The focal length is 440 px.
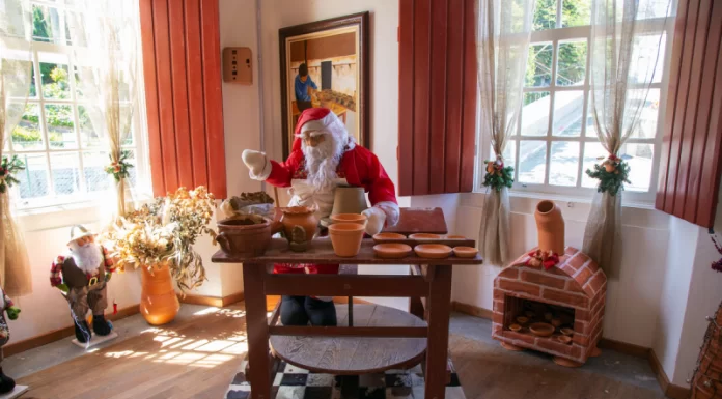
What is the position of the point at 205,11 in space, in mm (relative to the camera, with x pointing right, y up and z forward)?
(-1034, 1252, 2955)

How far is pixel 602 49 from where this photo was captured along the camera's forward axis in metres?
2.49

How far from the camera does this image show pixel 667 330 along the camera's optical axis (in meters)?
2.38

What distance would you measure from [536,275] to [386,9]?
1951 mm

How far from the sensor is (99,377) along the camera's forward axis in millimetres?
2451

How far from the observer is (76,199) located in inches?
119

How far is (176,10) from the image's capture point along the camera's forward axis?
2.99 meters

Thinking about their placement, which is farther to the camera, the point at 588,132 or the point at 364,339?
the point at 588,132

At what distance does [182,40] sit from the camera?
9.90 ft

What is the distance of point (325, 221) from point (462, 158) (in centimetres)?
126

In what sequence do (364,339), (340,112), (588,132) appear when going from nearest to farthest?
(364,339) → (588,132) → (340,112)

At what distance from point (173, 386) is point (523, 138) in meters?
2.61

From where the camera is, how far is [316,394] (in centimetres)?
219

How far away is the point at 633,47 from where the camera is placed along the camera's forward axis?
2400 millimetres

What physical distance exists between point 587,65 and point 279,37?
7.26 ft

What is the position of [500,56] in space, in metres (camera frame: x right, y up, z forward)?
(0.87, 0.90, 2.78)

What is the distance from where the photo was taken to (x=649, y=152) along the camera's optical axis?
2.61 meters

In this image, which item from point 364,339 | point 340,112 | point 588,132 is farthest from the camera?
point 340,112

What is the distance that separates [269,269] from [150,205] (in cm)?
169

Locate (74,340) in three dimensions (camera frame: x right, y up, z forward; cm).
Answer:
(-183, -90, 282)

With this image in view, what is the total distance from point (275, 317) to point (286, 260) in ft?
2.04

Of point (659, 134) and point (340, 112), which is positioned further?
point (340, 112)

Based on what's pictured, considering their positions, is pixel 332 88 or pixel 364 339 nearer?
pixel 364 339
